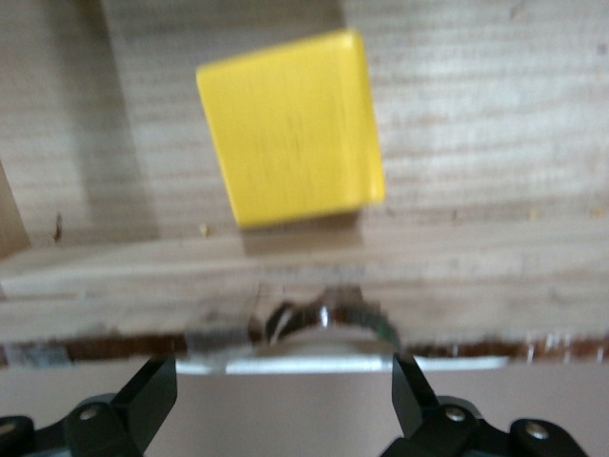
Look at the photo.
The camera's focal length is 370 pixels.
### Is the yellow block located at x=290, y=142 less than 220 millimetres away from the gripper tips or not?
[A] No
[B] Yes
B

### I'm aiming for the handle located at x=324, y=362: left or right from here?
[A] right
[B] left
A

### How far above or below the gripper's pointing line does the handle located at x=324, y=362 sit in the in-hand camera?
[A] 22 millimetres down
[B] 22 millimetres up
B

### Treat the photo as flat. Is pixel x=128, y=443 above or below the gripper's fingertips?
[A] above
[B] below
B

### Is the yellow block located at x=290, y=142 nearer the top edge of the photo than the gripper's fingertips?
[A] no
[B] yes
B

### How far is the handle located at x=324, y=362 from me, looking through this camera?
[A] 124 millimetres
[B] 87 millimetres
A

